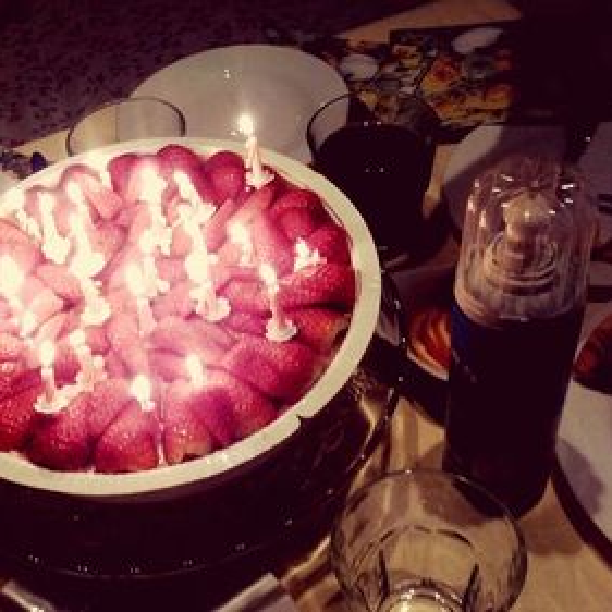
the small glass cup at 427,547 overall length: 9.3 cm
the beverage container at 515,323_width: 5.6 cm
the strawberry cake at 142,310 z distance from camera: 76.8 cm
